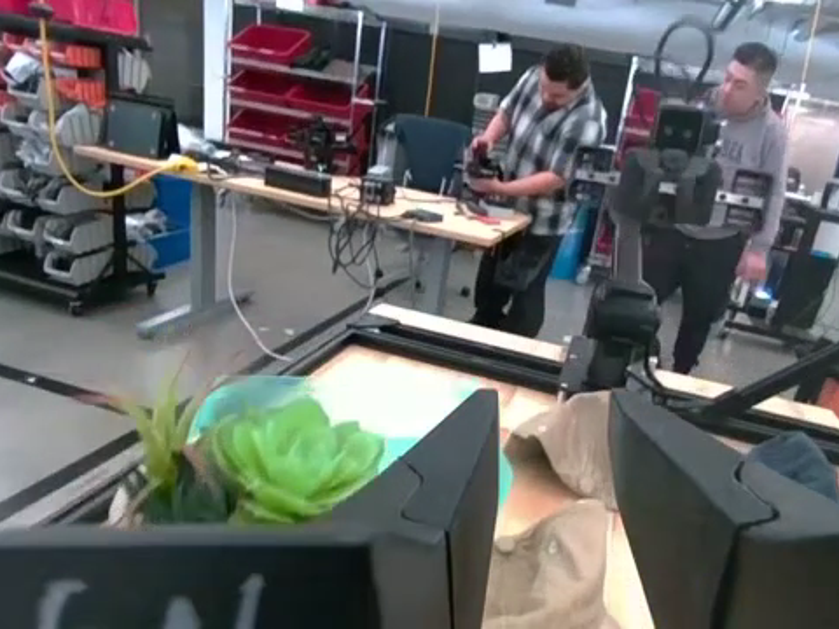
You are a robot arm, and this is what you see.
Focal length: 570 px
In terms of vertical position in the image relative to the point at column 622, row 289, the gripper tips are further down.
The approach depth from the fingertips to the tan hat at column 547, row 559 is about 24.6 centimetres.
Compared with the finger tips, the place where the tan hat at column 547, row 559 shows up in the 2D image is lower.
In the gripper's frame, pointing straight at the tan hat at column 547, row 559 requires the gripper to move down.
